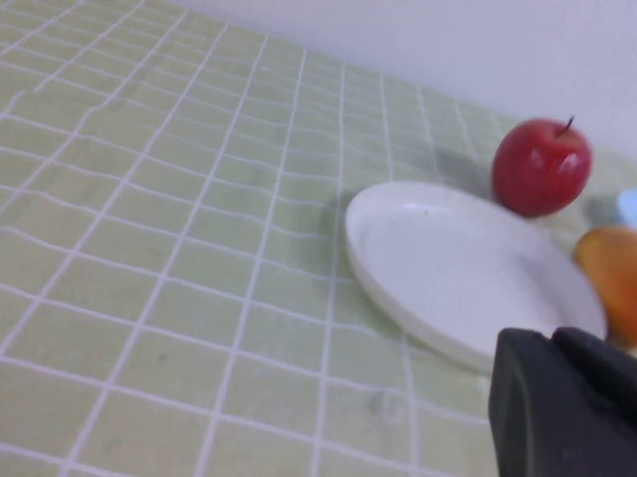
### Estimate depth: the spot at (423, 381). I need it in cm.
33.3

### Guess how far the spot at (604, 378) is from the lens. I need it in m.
0.090

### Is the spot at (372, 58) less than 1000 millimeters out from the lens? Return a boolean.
True

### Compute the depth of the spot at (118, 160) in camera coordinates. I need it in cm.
41.7

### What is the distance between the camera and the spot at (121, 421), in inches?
10.0

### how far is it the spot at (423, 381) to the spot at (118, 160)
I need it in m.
0.251

